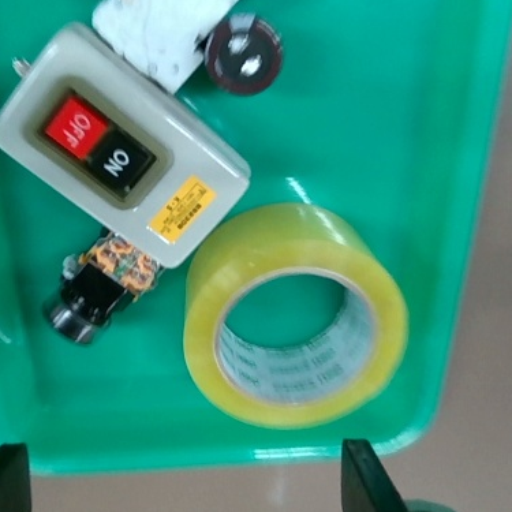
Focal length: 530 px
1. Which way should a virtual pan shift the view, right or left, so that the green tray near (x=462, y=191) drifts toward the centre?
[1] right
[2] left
1
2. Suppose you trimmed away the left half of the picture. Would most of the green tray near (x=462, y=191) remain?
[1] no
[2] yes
2
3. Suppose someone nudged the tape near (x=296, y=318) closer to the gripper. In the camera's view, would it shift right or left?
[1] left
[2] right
1
